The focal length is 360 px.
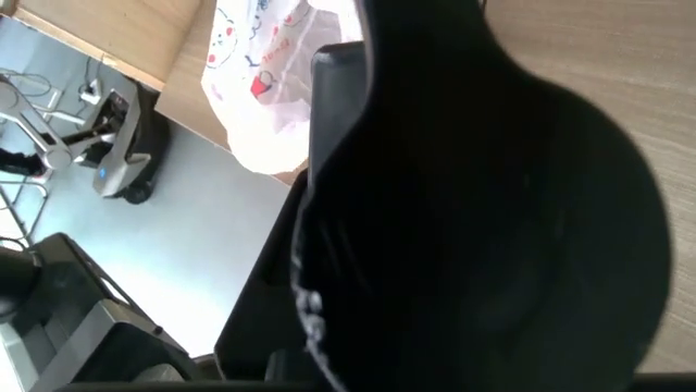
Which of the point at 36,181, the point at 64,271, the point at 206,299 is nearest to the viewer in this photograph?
the point at 64,271

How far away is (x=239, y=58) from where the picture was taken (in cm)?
49.3

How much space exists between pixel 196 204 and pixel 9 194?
2.040 meters

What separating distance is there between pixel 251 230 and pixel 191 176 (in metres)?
0.519

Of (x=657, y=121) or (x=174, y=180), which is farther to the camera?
(x=174, y=180)

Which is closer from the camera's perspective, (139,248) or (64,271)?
(64,271)

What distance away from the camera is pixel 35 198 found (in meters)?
2.514

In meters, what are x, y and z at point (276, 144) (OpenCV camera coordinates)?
(-0.092, -0.063, 0.455)

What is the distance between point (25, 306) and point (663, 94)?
80.1 centimetres

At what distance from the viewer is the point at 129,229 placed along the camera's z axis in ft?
6.262

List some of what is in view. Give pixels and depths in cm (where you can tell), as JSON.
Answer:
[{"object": "dark box", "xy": [468, 207]}, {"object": "bag", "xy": [266, 75], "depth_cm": 58.6}]

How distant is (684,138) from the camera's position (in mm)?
315

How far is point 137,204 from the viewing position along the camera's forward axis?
1.924 metres

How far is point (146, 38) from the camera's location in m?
0.724

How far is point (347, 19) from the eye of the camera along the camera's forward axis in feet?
1.606

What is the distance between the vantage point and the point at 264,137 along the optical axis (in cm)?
49.7

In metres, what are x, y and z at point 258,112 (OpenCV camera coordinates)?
(-0.130, -0.117, 0.511)

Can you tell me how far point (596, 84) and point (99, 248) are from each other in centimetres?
237.9
